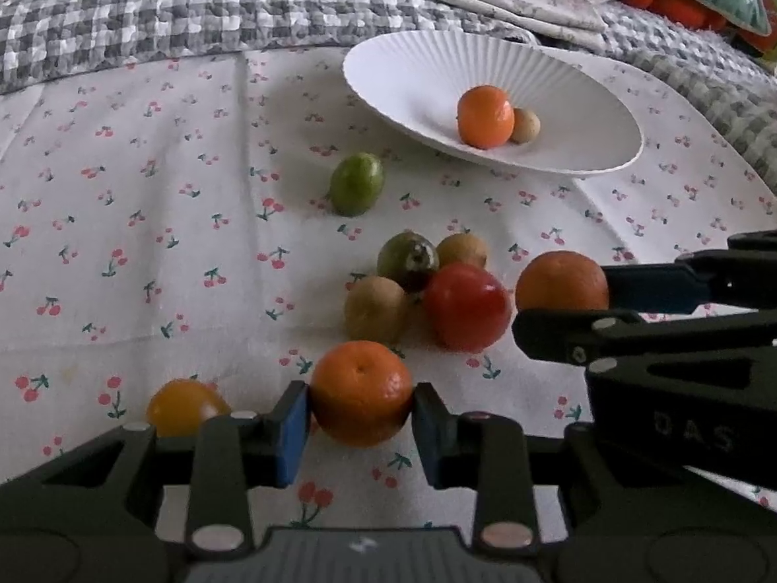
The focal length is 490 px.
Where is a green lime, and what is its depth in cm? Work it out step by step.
Location: (355, 186)
Edge pixels: (356, 154), (356, 215)
Span in pixels = 215 − 154 = 61 px
Actual span ≈ 3.3 cm
Depth = focal length × actual span / span in pixels = 490 × 3.3 / 61 = 26.5 cm
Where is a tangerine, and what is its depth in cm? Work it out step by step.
Location: (359, 386)
Edge pixels: (355, 446), (365, 340)
Span in pixels = √((365 − 355)² + (446 − 340)²) = 106 px
Actual span ≈ 3.3 cm
Depth = focal length × actual span / span in pixels = 490 × 3.3 / 106 = 15.3 cm
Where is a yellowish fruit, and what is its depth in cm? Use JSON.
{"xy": [465, 246], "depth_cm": 22.6}
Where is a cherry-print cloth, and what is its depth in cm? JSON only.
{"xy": [47, 252], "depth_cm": 22.8}
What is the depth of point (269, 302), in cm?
21.8
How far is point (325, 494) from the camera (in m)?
0.160
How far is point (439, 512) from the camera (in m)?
0.156
